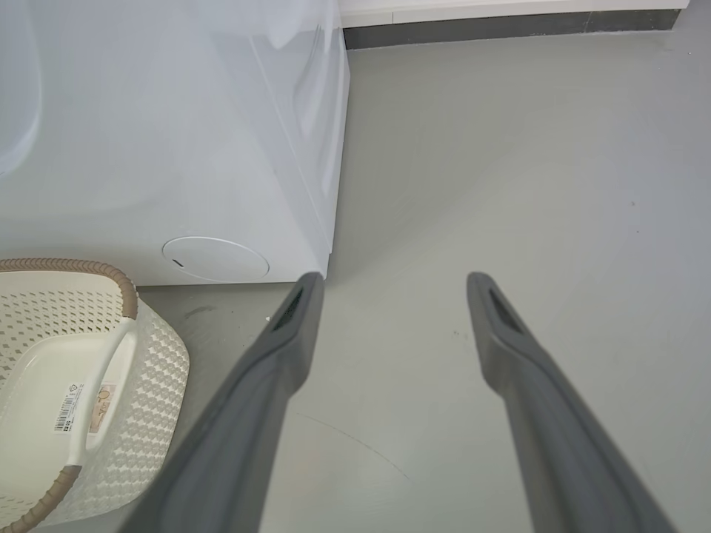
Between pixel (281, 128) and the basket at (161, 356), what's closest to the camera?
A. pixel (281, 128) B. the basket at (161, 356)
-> A
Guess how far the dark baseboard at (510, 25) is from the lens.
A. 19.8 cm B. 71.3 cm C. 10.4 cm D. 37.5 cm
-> B
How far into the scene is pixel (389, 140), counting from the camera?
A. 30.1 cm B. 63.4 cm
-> B
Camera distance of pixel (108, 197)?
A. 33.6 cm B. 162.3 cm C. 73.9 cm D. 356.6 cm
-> A
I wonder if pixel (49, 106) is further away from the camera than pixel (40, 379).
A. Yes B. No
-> B
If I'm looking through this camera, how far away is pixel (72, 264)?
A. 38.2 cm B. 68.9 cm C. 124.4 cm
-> A
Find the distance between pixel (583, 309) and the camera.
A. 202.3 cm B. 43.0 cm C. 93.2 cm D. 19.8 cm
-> B
